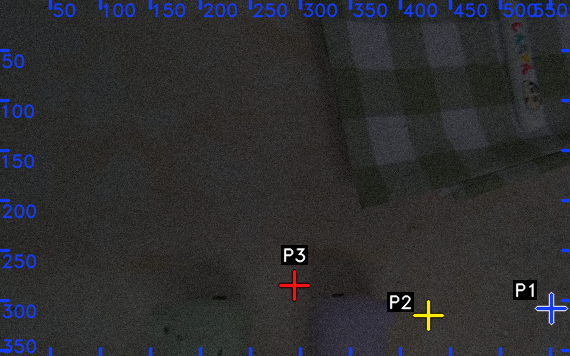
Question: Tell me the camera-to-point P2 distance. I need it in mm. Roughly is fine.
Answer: 185 millimeters.

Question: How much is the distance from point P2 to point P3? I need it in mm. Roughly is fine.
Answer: 76 millimeters or so.

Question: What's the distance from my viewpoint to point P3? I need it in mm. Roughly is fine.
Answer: Its depth is about 188 millimeters.

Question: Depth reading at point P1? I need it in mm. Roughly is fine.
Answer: The camera is 184 millimeters from point P1.

